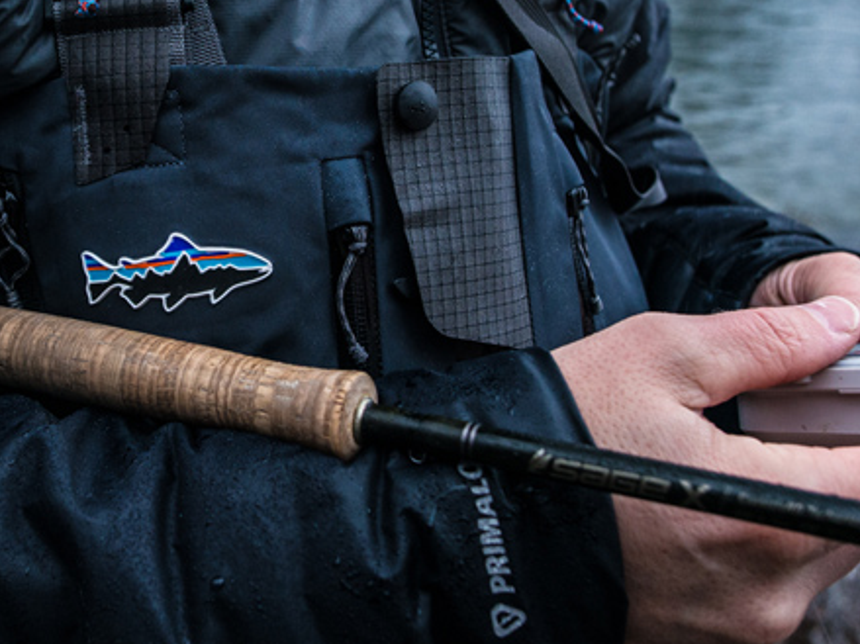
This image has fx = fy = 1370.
**How long is the trout logo patch @ x=173, y=275 (mm)? Roughly is fine.**
76mm

